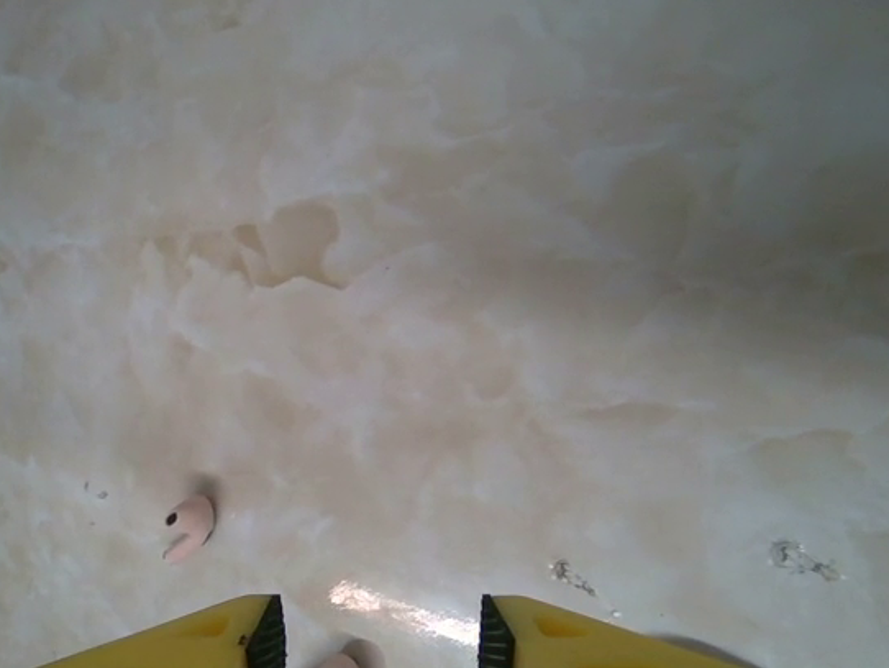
| the pale pink earbud at 194,516 fingertip range (millimeters) | 141 |
